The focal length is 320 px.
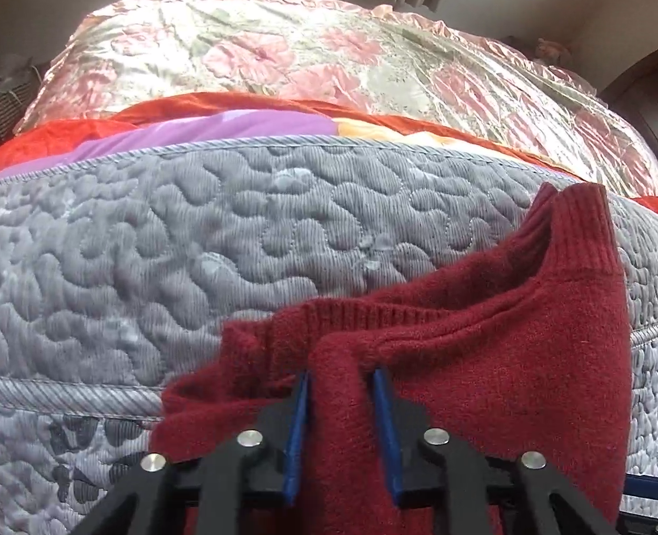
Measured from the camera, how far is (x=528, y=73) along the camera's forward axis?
2.540 feet

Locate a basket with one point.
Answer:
(5, 99)

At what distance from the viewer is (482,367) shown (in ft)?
0.381

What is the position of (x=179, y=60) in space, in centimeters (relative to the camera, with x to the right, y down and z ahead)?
(-30.8, -43.0, 51.5)

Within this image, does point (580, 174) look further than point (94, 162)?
Yes

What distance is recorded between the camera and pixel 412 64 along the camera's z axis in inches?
26.12

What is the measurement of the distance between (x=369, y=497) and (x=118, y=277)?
14.9 cm

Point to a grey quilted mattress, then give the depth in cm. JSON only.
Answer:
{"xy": [184, 251], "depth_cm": 15.3}

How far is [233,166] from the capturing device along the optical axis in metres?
0.174

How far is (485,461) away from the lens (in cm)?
6.3

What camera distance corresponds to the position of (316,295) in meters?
0.155

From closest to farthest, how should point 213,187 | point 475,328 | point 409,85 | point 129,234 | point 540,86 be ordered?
point 475,328, point 129,234, point 213,187, point 409,85, point 540,86

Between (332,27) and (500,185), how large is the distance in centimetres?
74.0

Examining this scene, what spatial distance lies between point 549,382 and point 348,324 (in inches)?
3.49

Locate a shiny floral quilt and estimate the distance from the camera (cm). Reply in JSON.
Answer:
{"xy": [316, 57], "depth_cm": 59.7}

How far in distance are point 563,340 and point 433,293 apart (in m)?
0.067

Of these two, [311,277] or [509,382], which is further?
[311,277]

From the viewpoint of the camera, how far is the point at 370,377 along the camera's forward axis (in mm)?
112

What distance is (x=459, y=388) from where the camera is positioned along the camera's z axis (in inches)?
4.42

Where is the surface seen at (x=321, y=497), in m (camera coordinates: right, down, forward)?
(-0.003, 0.071, 0.082)

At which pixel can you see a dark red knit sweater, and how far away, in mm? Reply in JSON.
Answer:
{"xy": [500, 357], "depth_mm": 117}
